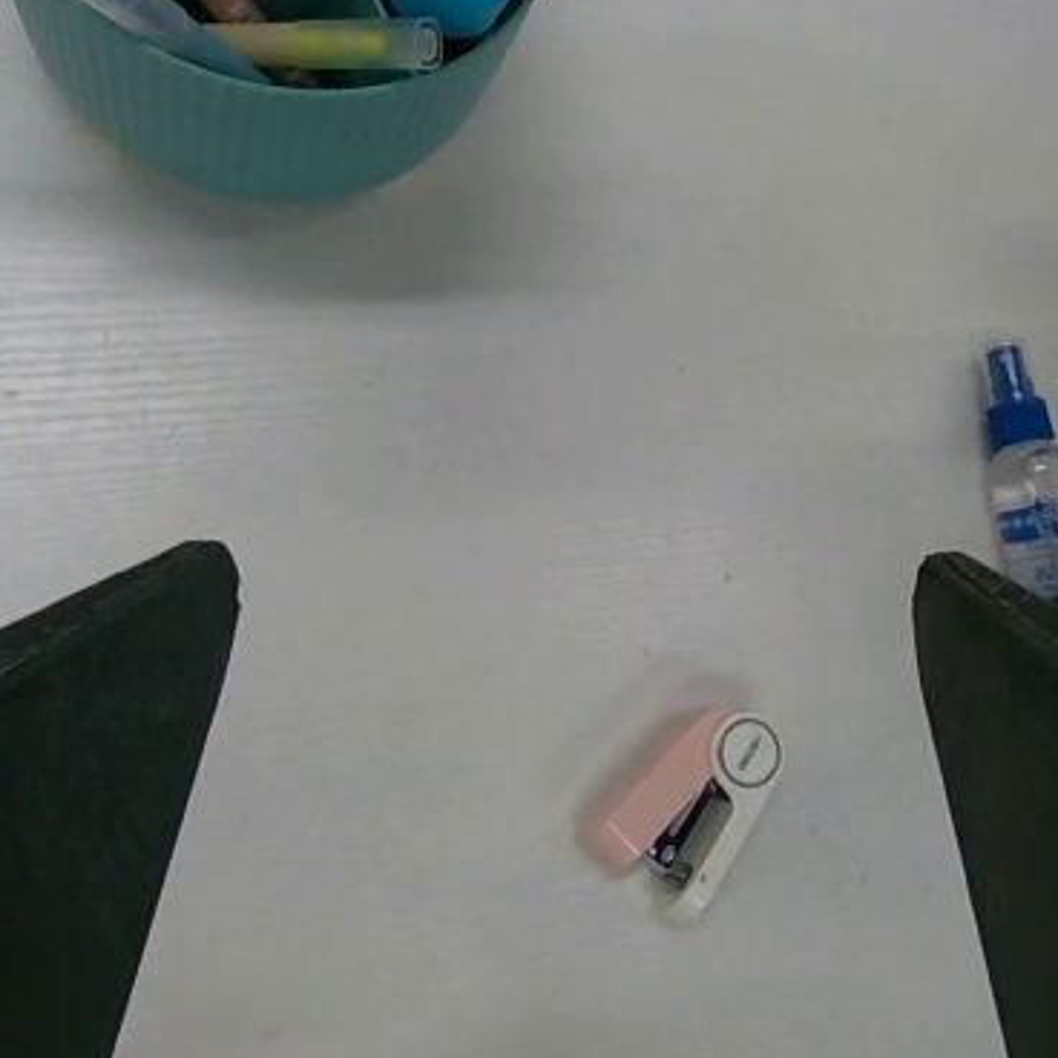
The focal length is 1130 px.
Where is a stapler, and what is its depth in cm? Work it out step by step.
Position in the image: (682, 812)
Edge pixels: (647, 860), (767, 724)
Apparent size = √((767 - 647)² + (860 - 724)²) = 181 px
Actual size ≈ 5.5 cm
Depth = focal length × actual size / apparent size = 1130 × 5.5 / 181 = 34.3 cm
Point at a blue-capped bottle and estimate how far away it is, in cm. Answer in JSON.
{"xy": [1033, 478], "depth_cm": 41.9}
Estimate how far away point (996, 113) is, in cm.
47.6
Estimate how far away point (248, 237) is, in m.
0.355
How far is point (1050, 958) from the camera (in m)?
0.102
